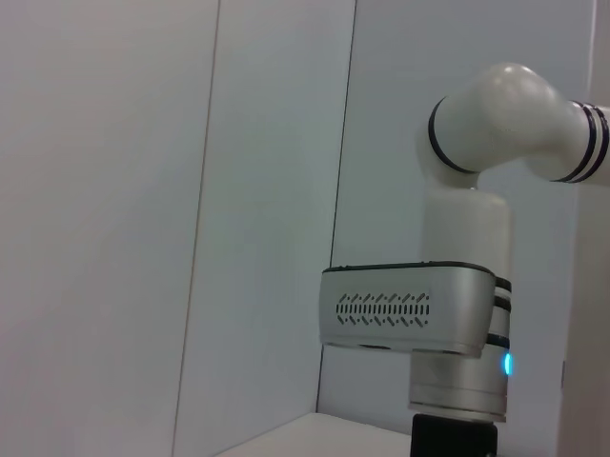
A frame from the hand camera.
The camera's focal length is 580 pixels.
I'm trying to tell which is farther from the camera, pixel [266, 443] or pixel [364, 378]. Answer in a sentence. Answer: In this photo, of pixel [266, 443] and pixel [364, 378], the more distant one is pixel [364, 378].
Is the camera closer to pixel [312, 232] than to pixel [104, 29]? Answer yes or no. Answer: No
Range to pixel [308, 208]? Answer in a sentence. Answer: The range from the camera to pixel [308, 208] is 96.6 cm.
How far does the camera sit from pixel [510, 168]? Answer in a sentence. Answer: Looking through the camera, pixel [510, 168] is about 92.9 cm away.
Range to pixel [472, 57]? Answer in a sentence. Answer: From where the picture was taken, pixel [472, 57] is about 96.6 cm away.
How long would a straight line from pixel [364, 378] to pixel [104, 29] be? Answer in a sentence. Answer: The Euclidean distance from pixel [364, 378] to pixel [104, 29] measures 71.3 cm.
